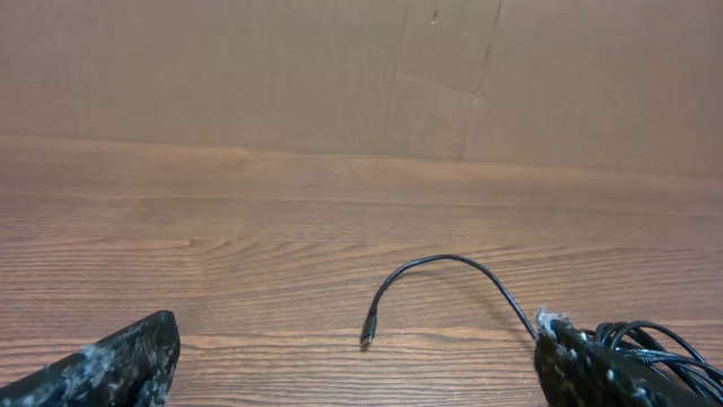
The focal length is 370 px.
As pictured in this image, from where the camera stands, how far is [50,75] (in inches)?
20.10

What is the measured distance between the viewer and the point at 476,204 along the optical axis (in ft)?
1.728

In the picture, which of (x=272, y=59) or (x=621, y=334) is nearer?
(x=621, y=334)

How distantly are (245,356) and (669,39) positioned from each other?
799 millimetres

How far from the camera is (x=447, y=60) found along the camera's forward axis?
22.84 inches

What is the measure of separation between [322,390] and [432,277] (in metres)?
0.165

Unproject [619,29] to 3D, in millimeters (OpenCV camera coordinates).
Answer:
(421, -286, 595)

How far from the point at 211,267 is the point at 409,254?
7.97 inches

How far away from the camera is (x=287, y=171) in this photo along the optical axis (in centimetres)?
54.4

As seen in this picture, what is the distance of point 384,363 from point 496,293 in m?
0.149

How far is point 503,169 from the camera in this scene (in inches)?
25.87

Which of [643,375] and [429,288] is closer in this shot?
[643,375]

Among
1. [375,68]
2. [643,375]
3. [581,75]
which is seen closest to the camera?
[643,375]

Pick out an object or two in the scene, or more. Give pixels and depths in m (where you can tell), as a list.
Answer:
- coil (654, 338)
- cardboard wall (338, 68): 0.562 m

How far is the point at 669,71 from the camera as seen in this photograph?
643 millimetres

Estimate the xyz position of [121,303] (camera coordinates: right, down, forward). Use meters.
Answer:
(-0.198, 0.081, 0.298)

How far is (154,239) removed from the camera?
37.3 cm

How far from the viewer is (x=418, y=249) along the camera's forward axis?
1.365 feet
